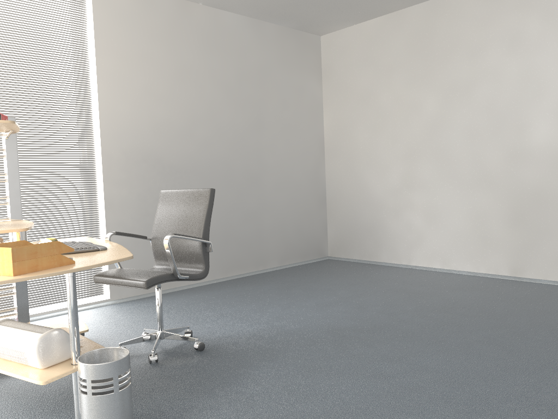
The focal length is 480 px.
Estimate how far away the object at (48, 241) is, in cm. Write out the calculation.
Edges: (37, 242), (57, 240)
True size ≈ 13.2 cm
Apparent size = √((57 − 37)² + (242 − 240)²) = 20 px
Depth = focal length × true size ÷ apparent size = 480 × 13.2 ÷ 20 = 316.8 cm
